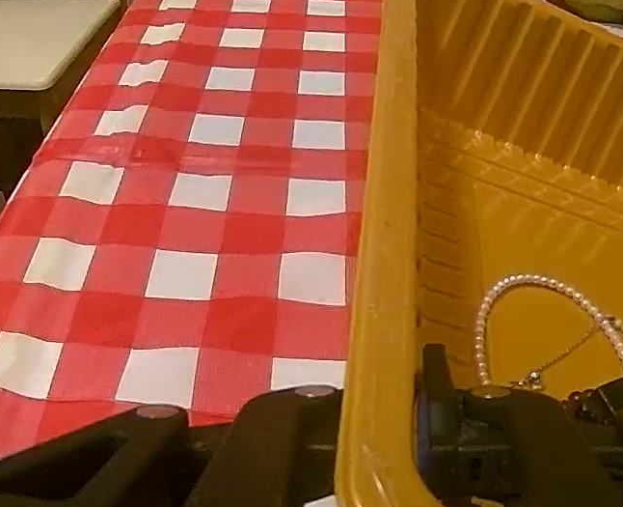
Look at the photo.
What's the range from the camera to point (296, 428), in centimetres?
9.4 centimetres
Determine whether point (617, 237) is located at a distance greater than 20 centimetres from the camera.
yes
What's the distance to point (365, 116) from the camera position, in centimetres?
39.4 centimetres
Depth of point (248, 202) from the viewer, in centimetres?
33.5 centimetres
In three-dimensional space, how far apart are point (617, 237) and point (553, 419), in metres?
0.232 metres
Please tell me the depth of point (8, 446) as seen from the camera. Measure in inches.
9.1 inches
